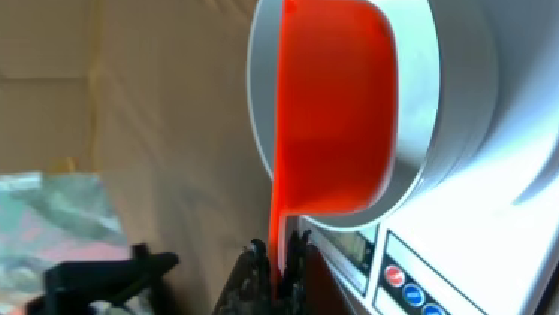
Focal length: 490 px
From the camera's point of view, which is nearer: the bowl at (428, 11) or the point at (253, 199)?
the bowl at (428, 11)
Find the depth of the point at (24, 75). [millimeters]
about 873mm
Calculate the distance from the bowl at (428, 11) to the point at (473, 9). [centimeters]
about 3.5cm
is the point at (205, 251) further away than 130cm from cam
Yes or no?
no
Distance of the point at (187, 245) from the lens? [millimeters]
about 581mm
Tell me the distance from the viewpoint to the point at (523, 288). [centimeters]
about 19.7cm
